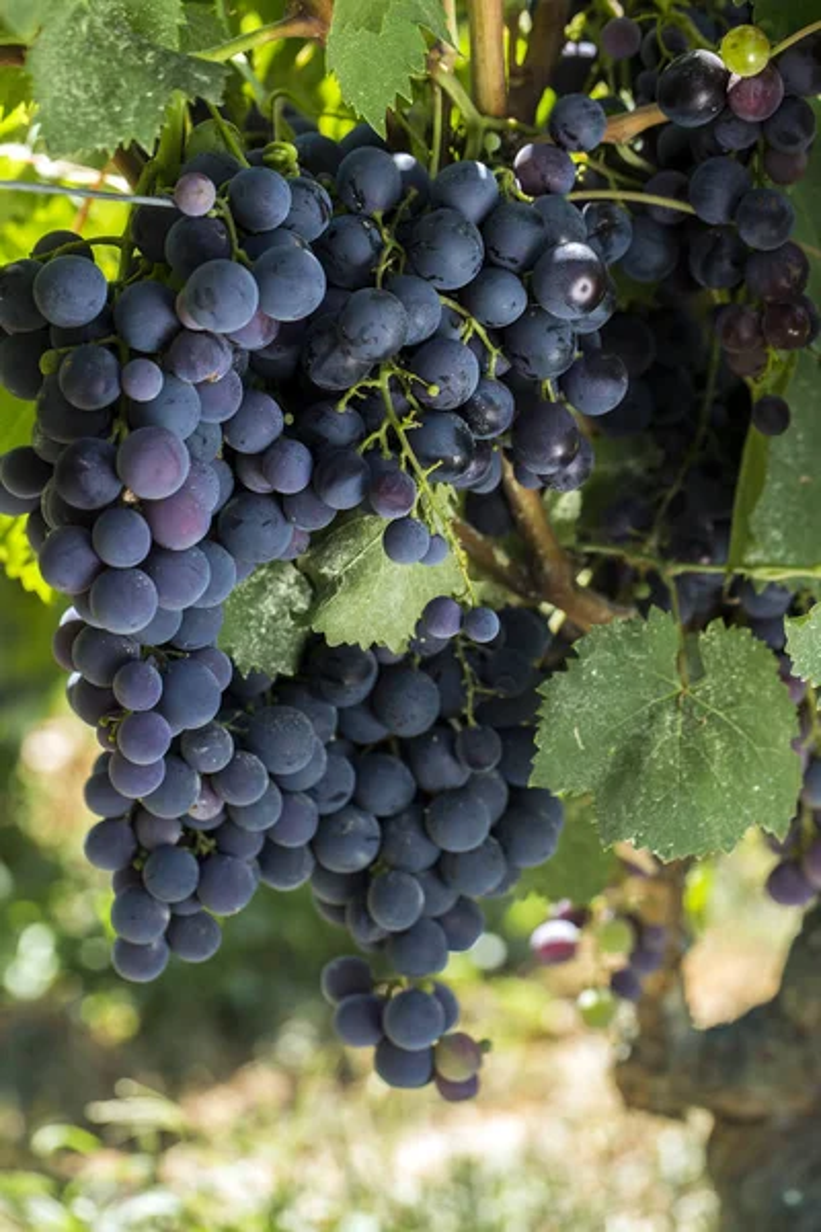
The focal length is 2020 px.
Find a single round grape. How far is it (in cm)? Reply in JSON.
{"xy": [446, 249], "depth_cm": 42.6}
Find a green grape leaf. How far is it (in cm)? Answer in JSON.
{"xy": [672, 738], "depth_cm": 49.5}
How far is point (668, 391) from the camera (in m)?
0.55
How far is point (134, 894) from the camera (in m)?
0.49
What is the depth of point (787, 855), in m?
0.63
